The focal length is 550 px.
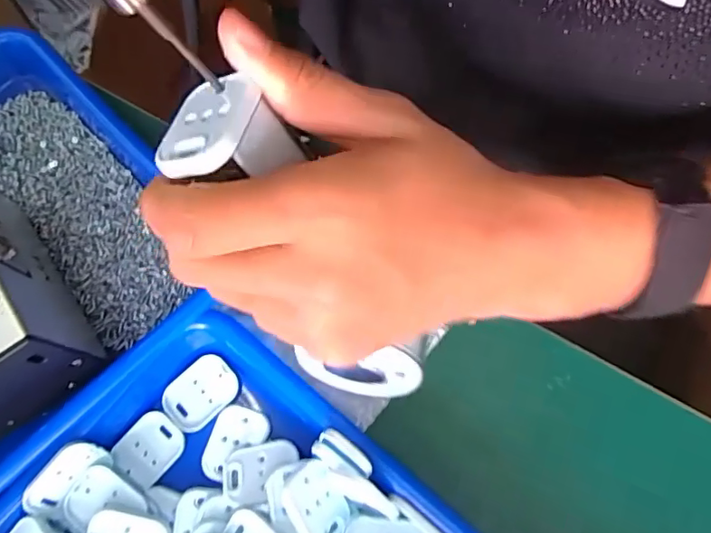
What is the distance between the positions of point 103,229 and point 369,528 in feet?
0.75

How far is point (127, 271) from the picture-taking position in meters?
0.32

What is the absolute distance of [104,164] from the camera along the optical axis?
348 millimetres

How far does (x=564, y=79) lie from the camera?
271 mm

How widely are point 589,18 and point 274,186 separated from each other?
15.1 centimetres

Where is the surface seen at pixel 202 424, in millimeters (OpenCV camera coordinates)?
(-84, 86, 300)

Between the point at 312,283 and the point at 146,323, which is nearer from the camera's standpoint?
the point at 312,283

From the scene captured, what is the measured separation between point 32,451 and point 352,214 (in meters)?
0.22

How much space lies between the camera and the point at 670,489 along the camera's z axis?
30.6 centimetres

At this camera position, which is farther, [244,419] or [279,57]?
[244,419]

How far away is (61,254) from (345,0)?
0.23 meters

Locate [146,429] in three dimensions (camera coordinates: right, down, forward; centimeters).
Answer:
(-11.4, 8.9, 29.9)

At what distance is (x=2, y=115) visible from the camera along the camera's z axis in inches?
14.47

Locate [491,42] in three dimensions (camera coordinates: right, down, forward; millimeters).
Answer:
(67, -110, 269)

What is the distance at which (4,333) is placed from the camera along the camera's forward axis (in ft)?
0.77

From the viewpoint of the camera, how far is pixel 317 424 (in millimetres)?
288

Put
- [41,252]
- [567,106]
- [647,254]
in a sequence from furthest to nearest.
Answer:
[41,252] > [567,106] > [647,254]

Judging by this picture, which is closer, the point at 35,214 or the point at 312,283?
the point at 312,283

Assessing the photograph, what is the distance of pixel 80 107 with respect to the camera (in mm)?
361

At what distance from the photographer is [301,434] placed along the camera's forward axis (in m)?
0.29

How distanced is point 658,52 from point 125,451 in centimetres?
31.4

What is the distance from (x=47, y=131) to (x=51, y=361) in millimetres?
179

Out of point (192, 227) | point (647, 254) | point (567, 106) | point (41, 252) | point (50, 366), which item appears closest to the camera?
point (192, 227)
